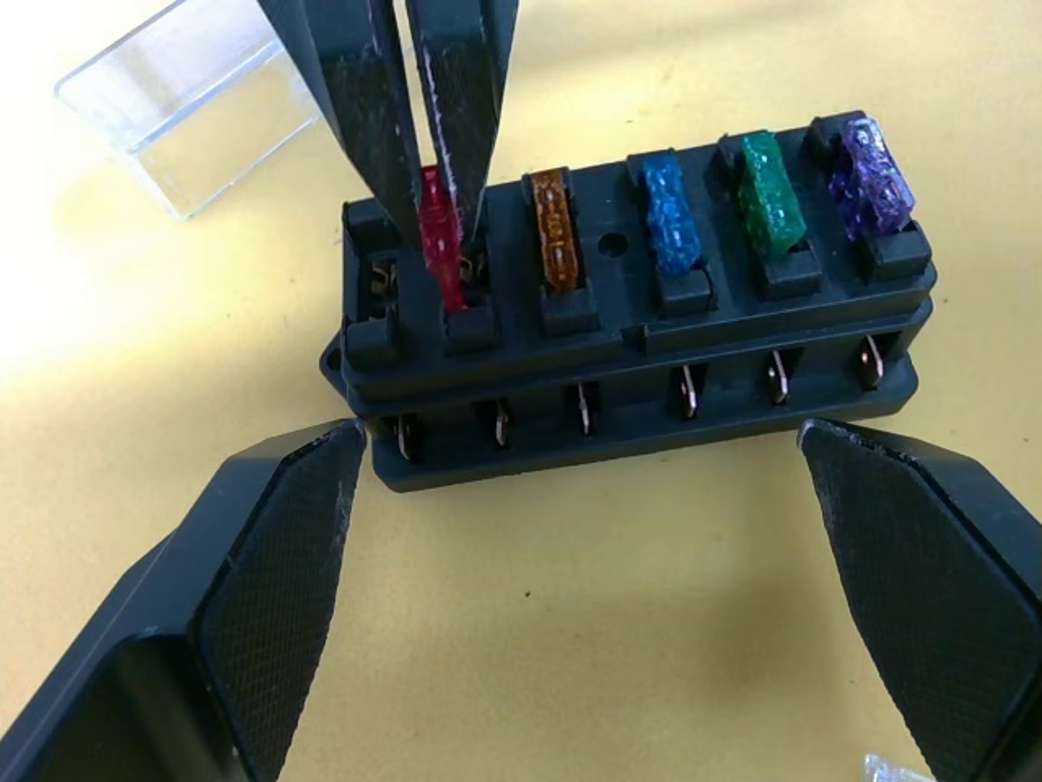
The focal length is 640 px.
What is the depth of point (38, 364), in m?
0.150
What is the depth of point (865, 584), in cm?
8.4
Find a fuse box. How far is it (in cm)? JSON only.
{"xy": [634, 352], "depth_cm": 10.8}
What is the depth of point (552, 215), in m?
0.108
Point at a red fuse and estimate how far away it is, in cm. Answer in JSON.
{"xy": [440, 245], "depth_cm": 8.7}
